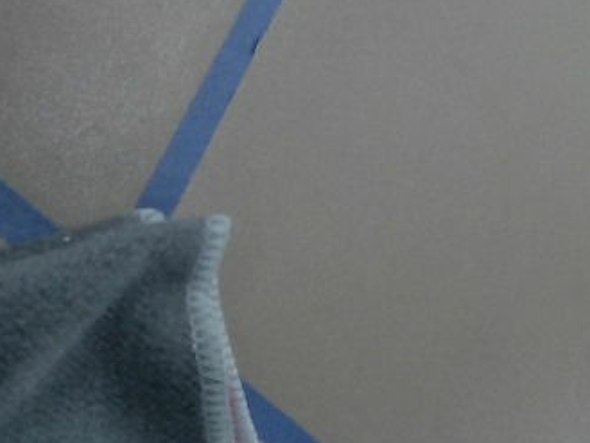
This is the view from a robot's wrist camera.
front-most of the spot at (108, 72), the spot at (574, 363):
the spot at (108, 72)
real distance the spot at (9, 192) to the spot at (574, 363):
25.2 cm
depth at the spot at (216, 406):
19.8 cm
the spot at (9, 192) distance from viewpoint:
17.2 cm
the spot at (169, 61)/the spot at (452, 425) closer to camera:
the spot at (169, 61)
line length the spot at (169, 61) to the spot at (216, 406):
8.6 cm
